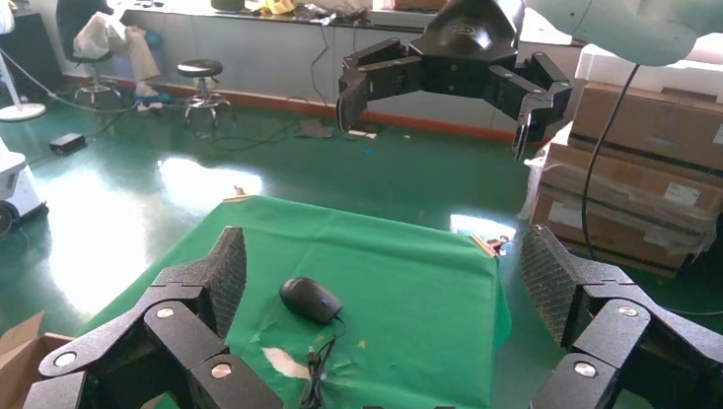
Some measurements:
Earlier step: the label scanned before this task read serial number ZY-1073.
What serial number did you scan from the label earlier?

ZY-1073

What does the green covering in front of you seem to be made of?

Fabric, like a cloth

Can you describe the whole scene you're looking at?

A green cloth is spread out between my gripper fingers, with a black computer mouse and a bundled cable on it. Another robotic gripper hangs above, and cardboard boxes are stacked on the right. Behind is a room with a shiny green floor, a round stool, and a person seated at the upper left.

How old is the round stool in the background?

I can't tell the stool's age from this photo.

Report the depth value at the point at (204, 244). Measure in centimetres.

79.0

